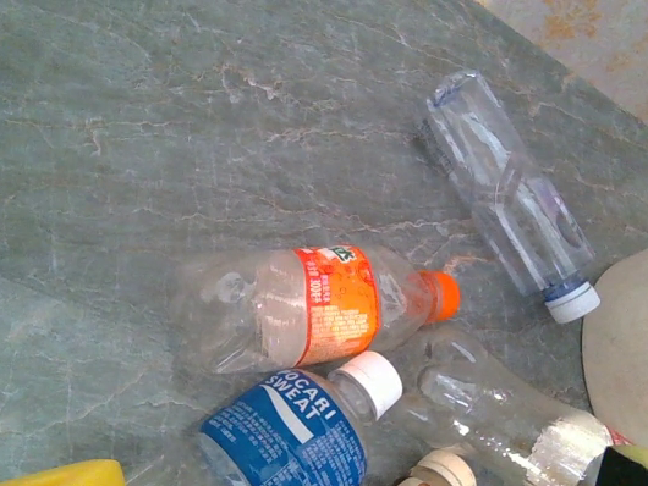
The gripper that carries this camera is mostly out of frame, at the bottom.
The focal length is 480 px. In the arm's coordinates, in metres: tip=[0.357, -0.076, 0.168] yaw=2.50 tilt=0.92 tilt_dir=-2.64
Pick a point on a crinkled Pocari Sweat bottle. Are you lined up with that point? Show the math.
Crinkled Pocari Sweat bottle: at (289, 452)
Going straight down, the gripper lands at: (235, 472)
Error right in the image ≈ 0.020 m
Error up in the image ≈ 0.007 m
Image right, in the arm's axes = (cos(yaw), sin(yaw)) = (cos(2.50), sin(2.50)) = (-0.801, 0.598)
Image up, in the arm's axes = (-sin(yaw), cos(yaw)) = (-0.598, -0.801)
Move = error right × image right + error up × image up = 0.020 × (-0.801, 0.598) + 0.007 × (-0.598, -0.801) = (-0.020, 0.006) m
Goal = tip + move = (0.357, -0.076) + (-0.020, 0.006) = (0.337, -0.070) m
Length of the move = √((-0.020)² + 0.006²) = 0.021 m
Lined up (within 0.02 m)? 0.021 ≥ 0.02, so no
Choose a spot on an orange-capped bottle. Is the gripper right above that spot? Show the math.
Orange-capped bottle: at (323, 305)
Going straight down, the gripper lands at: (235, 472)
Error right in the image ≈ 0.035 m
Error up in the image ≈ 0.070 m
Image right, in the arm's axes = (cos(yaw), sin(yaw)) = (cos(2.50), sin(2.50)) = (-0.801, 0.598)
Image up, in the arm's axes = (-sin(yaw), cos(yaw)) = (-0.598, -0.801)
Move = error right × image right + error up × image up = 0.035 × (-0.801, 0.598) + 0.070 × (-0.598, -0.801) = (-0.070, -0.035) m
Goal = tip + move = (0.357, -0.076) + (-0.070, -0.035) = (0.287, -0.111) m
Length of the move = √((-0.070)² + (-0.035)²) = 0.078 m
Lined up (within 0.02 m)? 0.078 ≥ 0.02, so no
